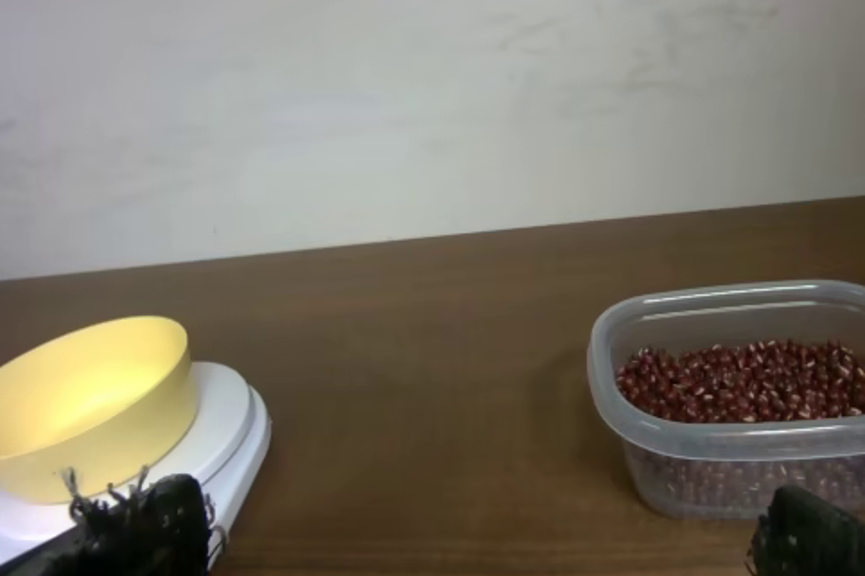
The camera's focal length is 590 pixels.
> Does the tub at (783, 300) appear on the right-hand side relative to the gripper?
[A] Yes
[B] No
A
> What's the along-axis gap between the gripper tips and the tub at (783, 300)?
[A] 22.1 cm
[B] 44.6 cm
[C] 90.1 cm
A
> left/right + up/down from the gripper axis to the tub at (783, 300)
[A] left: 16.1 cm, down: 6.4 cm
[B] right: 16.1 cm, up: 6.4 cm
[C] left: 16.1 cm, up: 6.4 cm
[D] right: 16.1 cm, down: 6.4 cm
D
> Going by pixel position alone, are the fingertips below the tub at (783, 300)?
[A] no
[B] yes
B
